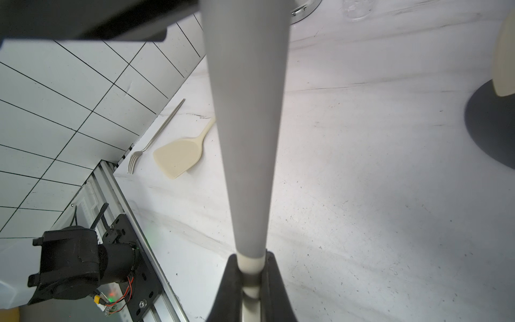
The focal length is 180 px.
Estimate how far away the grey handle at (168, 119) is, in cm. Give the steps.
True span ≈ 16.6 cm
Endpoints: (143, 151), (184, 99)
Apparent span = sqrt((184 - 143)^2 + (151 - 99)^2) = 66 px
Distance from the camera = focal length * true span / apparent span = 180 * 16.6 / 66 = 45.3 cm
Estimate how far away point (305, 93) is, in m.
0.35
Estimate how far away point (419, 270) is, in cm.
21.1
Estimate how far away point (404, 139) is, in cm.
25.9
